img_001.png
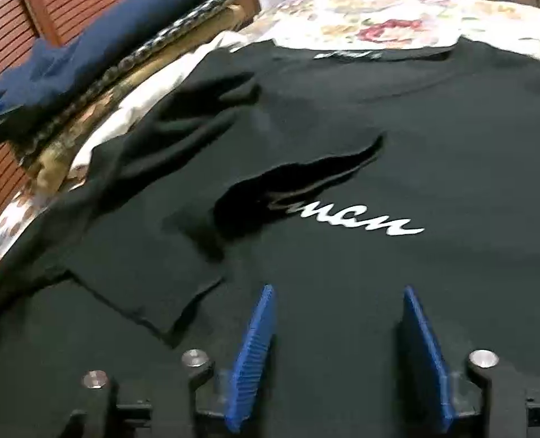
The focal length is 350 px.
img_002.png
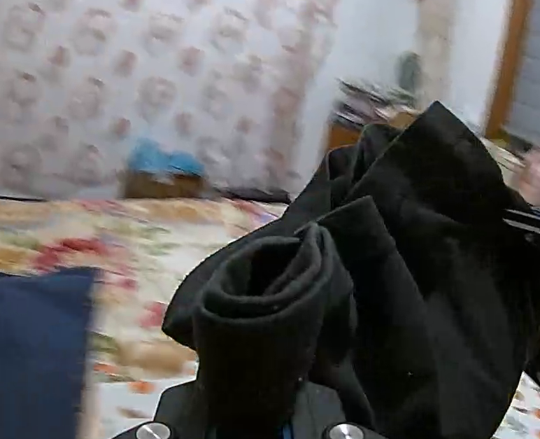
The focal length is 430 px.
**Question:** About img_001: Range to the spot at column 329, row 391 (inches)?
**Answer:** 3.7 in from the camera.

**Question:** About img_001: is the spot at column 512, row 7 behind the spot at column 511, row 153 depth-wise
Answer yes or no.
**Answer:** yes

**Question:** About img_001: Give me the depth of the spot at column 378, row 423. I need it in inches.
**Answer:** It's 3.3 in away.

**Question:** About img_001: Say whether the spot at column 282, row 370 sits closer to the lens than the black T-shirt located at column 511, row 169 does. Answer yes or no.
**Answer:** yes

